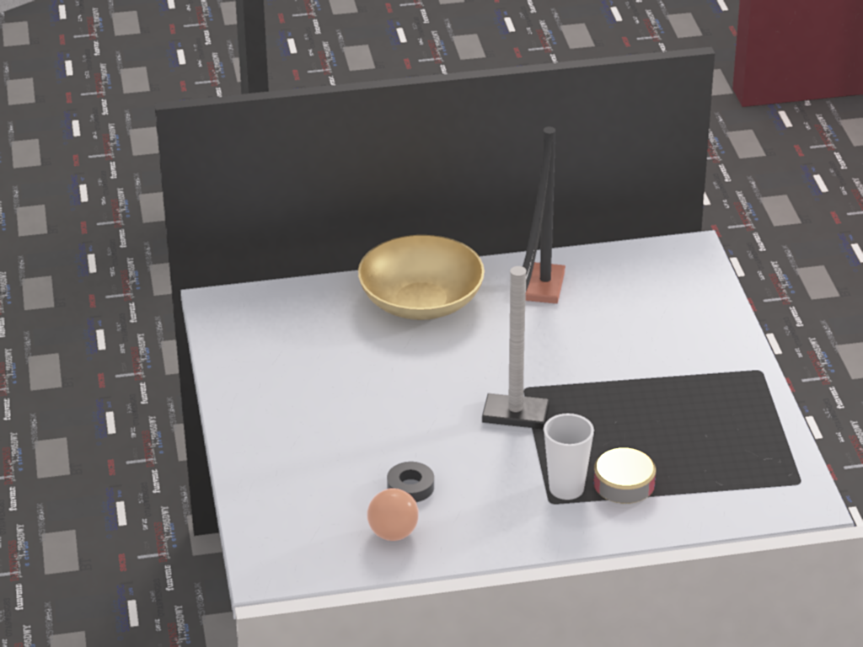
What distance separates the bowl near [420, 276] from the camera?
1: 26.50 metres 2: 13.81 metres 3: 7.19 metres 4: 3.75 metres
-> 4
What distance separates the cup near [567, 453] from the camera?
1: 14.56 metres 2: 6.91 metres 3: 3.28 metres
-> 3
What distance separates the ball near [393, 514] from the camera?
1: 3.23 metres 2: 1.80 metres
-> 1
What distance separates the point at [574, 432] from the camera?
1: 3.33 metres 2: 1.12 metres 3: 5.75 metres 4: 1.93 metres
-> 1
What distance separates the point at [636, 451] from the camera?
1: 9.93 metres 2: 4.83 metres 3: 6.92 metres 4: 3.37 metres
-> 4
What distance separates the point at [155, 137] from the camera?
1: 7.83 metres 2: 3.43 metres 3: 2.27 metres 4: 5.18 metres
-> 4
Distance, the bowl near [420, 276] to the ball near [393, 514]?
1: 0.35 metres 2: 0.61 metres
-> 2
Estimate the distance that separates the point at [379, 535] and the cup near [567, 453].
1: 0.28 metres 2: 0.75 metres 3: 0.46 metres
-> 1
